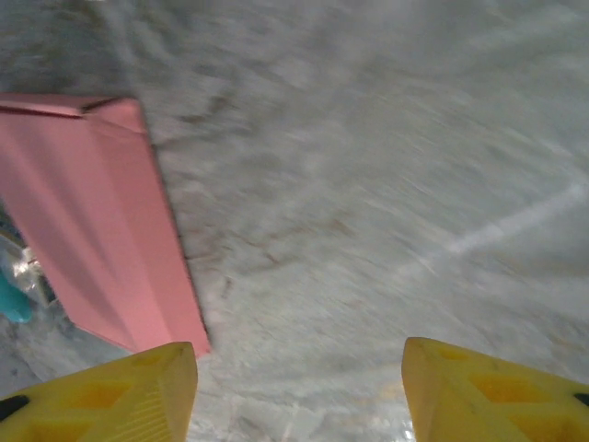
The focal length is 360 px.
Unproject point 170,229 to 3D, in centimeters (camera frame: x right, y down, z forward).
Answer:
(-7.8, 0.5, 22.4)

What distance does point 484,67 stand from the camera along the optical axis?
4.48 inches

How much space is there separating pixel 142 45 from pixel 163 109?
0.099 feet

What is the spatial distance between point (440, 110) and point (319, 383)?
198mm

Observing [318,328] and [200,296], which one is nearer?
[318,328]

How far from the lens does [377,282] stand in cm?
17.9

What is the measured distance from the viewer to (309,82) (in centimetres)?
14.2

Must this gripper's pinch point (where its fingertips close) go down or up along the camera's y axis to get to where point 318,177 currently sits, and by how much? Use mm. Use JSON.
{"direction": "up", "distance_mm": 55}

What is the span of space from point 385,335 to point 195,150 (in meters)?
0.142

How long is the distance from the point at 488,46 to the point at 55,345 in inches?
23.65

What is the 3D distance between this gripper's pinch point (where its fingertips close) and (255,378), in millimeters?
215

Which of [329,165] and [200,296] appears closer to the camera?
[329,165]

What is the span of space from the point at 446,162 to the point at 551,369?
0.108 m

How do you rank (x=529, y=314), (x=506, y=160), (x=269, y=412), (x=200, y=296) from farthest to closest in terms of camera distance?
(x=269, y=412)
(x=200, y=296)
(x=529, y=314)
(x=506, y=160)

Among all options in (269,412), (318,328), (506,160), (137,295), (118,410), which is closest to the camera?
(118,410)

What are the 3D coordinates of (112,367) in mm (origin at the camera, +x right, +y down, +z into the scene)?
(-39, 31, 76)

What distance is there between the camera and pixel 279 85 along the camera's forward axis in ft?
0.488

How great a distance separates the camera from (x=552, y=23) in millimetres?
101

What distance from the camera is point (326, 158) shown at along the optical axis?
15.7 cm

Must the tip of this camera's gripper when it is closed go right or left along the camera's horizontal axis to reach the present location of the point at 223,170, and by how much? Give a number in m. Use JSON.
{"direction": "left", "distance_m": 0.039}

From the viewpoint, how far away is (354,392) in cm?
23.5

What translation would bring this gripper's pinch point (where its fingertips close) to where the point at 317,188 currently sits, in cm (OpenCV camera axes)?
(0.9, -5.1, 7.3)

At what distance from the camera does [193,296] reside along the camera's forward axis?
10.06 inches

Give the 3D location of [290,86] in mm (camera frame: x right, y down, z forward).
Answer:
(-2, -55, 147)

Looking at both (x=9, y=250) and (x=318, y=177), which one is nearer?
(x=318, y=177)

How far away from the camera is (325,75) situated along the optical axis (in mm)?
138

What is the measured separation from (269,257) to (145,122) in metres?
0.101
